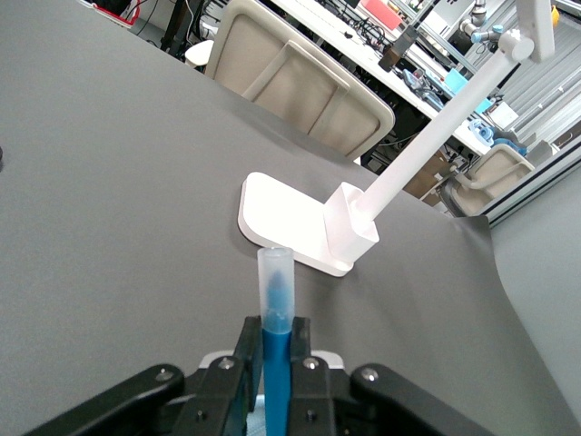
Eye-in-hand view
Estimate depth: the surface at [140, 197]. (Unit: centimetres) Leave out the unit.
36.0

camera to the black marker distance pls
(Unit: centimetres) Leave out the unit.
Not in this picture.

How far do you reckon the surface at [304, 361] is from the surface at [450, 239]? (Unit: centimetres) Leave out the unit.
77.6

How long would a straight line from the blue marker at [276, 318] to the surface at [357, 226] be? (Unit: centimetres) Leave out the unit.
30.0

